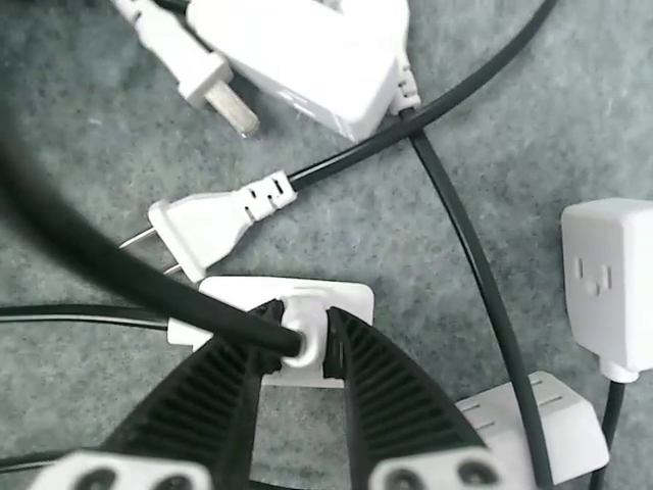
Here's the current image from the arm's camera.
How far is the loose white two-prong plug seen at (205, 231) from where the picture was taken?
=> 13.4 centimetres
What's the camera's distance to the flat white plug seen at (347, 297)?
=> 14.6 centimetres
Determine whether pixel (463, 461) is located at a distance greater than 10 centimetres from the camera.
=> No
Which is farther from the spot the photo was taken from, pixel (281, 23) or pixel (469, 120)?
=> Pixel (469, 120)
From the viewpoint of this shot, is pixel (528, 112) under 10 centimetres away?
=> No
Under 10 centimetres from the camera, pixel (329, 232)?
=> No
